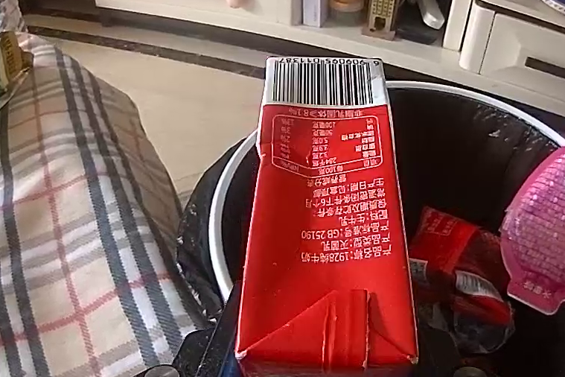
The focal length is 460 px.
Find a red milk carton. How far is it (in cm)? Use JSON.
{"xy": [325, 330], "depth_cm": 7.4}
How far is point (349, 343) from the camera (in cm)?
7.2
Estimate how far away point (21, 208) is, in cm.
21.5
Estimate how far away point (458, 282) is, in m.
0.232
